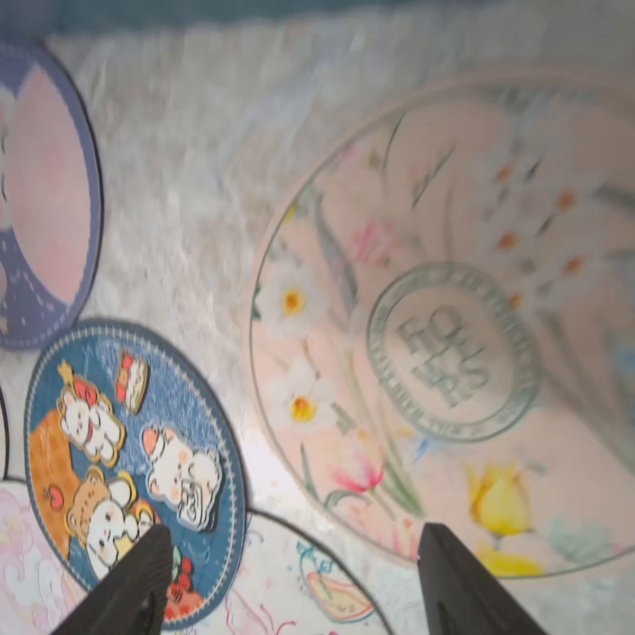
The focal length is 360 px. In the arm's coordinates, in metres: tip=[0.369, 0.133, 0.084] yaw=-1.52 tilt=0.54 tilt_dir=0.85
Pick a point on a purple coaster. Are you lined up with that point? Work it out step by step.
Purple coaster: at (11, 162)
Where the gripper would land: (360, 437)
Error right in the picture ≈ -0.227 m
Error up in the picture ≈ 0.137 m
Picture right, in the arm's axes = (cos(yaw), sin(yaw)) = (cos(-1.52), sin(-1.52)) = (0.051, -0.999)
Picture up, in the arm's axes = (-sin(yaw), cos(yaw)) = (0.999, 0.051)
Move = error right · picture right + error up · picture up = -0.227 · (0.051, -0.999) + 0.137 · (0.999, 0.051) = (0.125, 0.234) m
New position = tip + move = (0.369, 0.133) + (0.125, 0.234) = (0.494, 0.367) m
Distance to move = √(0.125² + 0.234²) = 0.265 m
Lined up (within 0.02 m)? 0.265 ≥ 0.02, so no
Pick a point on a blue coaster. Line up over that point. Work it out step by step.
Blue coaster: at (132, 453)
Where the gripper would land: (360, 437)
Error right in the picture ≈ -0.142 m
Error up in the picture ≈ -0.032 m
Picture right, in the arm's axes = (cos(yaw), sin(yaw)) = (cos(-1.52), sin(-1.52)) = (0.051, -0.999)
Picture up, in the arm's axes = (-sin(yaw), cos(yaw)) = (0.999, 0.051)
Move = error right · picture right + error up · picture up = -0.142 · (0.051, -0.999) + (-0.032) · (0.999, 0.051) = (-0.039, 0.140) m
New position = tip + move = (0.369, 0.133) + (-0.039, 0.140) = (0.330, 0.273) m
Distance to move = √((-0.039)² + 0.140²) = 0.145 m
Lined up to begin with (within 0.02 m)? 0.145 ≥ 0.02, so no
